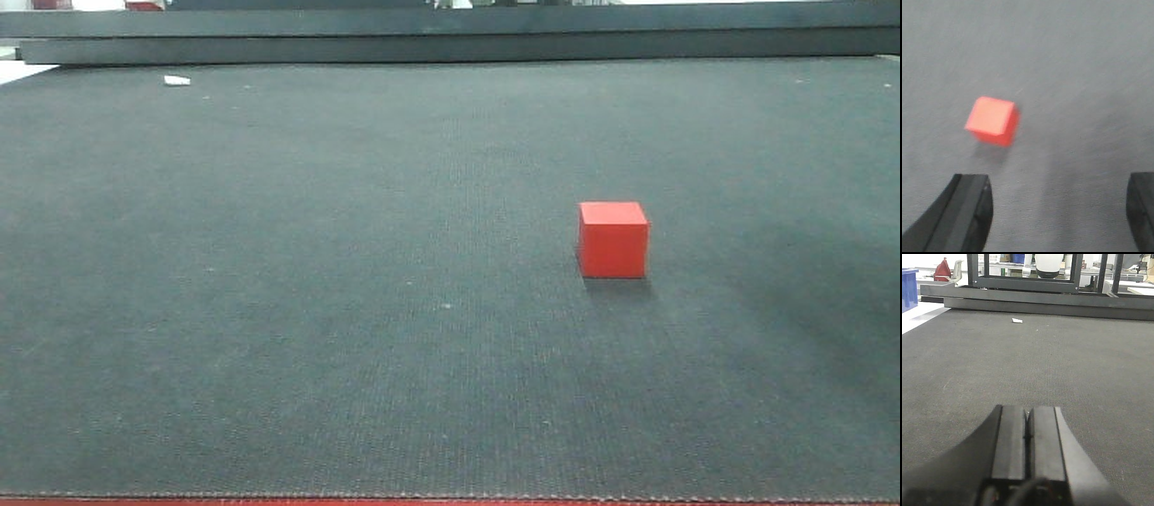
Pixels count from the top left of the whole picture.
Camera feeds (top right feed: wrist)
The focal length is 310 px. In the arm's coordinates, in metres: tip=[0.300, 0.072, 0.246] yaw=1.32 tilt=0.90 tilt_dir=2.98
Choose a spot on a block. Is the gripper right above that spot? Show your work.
Block: pixel (992, 120)
Going straight down, the gripper lands at: (1074, 246)
Gap right in the image ≈ -0.075 m
Gap up in the image ≈ 0.107 m
Image right, in the arm's axes = (cos(yaw), sin(yaw)) = (cos(1.32), sin(1.32)) = (0.248, 0.969)
Image up, in the arm's axes = (-sin(yaw), cos(yaw)) = (-0.969, 0.248)
Move = gap right * image right + gap up * image up = -0.075 * (0.248, 0.969) + 0.107 * (-0.969, 0.248) = (-0.122, -0.046) m
Target = tip + move = (0.300, 0.072) + (-0.122, -0.046) = (0.178, 0.026) m
Distance to move = sqrt((-0.122)^2 + (-0.046)^2) = 0.130 m
Lined up (within 0.02 m)? 0.130 >= 0.02, so no
